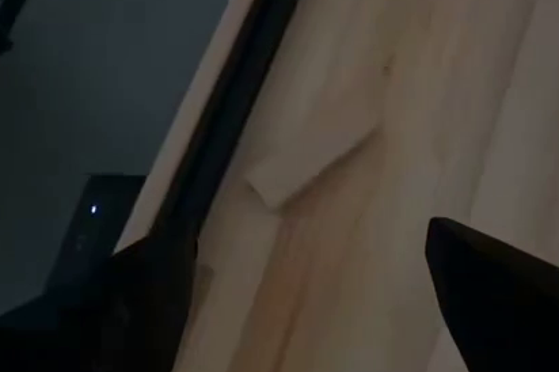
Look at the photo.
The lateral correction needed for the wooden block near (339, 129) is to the right.
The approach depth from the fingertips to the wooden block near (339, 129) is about 14 centimetres.
